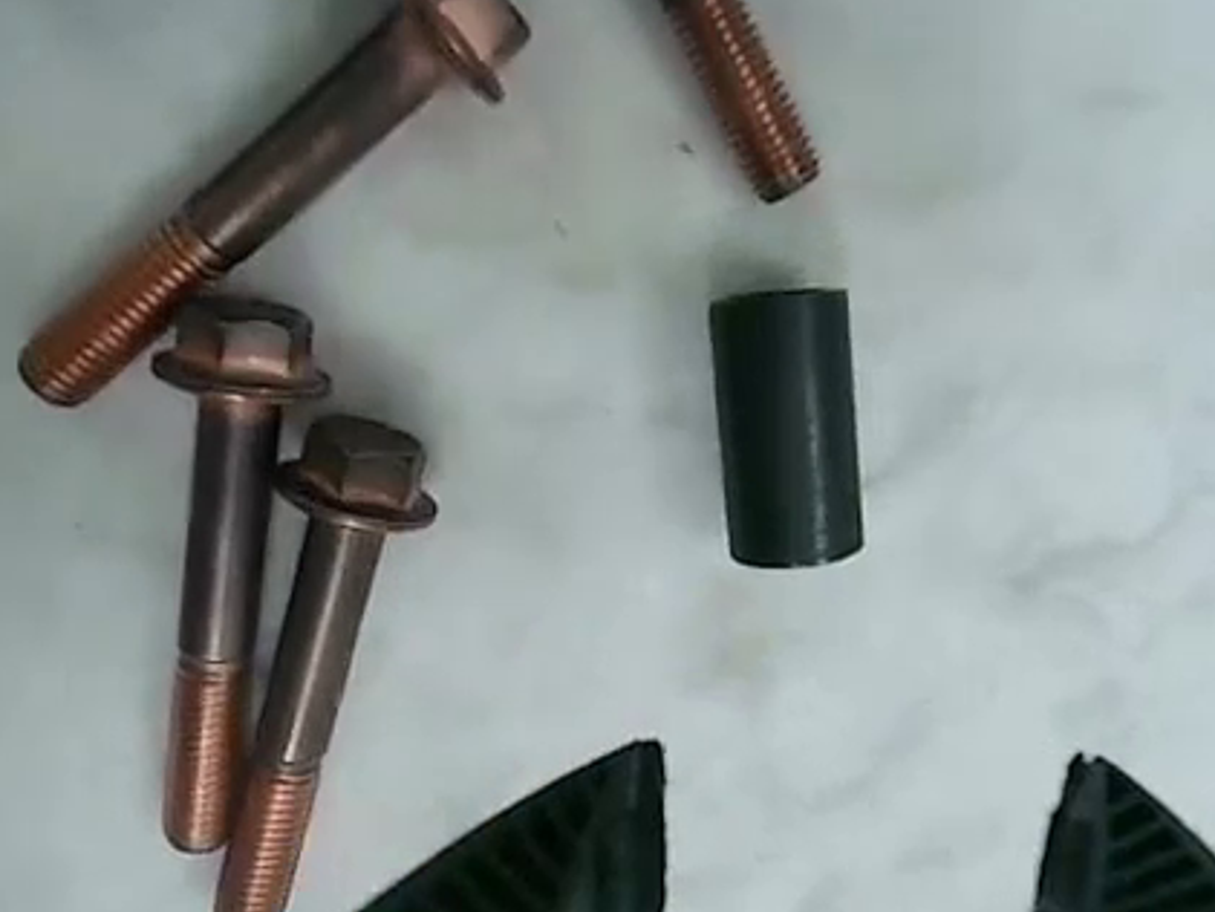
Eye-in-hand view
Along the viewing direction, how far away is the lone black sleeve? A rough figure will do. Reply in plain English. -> I'd estimate 16 centimetres.
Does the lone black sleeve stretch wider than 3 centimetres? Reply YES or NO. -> NO
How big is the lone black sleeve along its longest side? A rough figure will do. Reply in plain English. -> I'd guess 3 centimetres.
